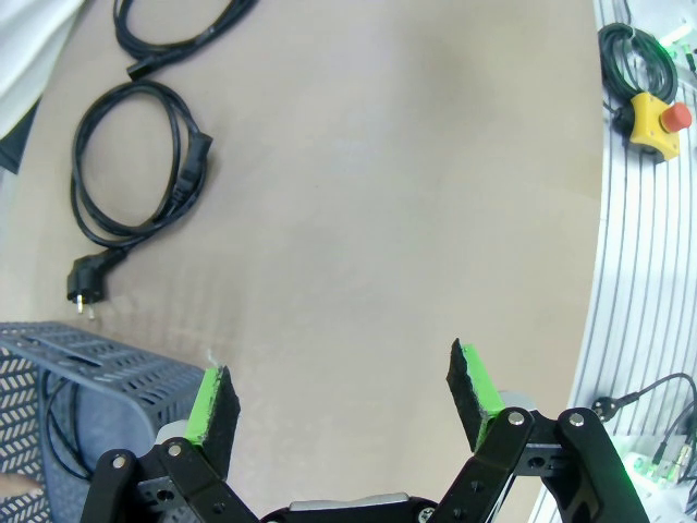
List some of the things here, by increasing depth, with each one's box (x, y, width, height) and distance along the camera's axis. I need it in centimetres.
1. gray plastic basket: [0, 323, 203, 200], 19.3 cm
2. black power cable: [68, 81, 144, 231], 28.7 cm
3. black power cable: [113, 0, 143, 80], 30.8 cm
4. black power cable: [592, 373, 105, 109], 41.0 cm
5. black power cable: [598, 23, 80, 83], 42.8 cm

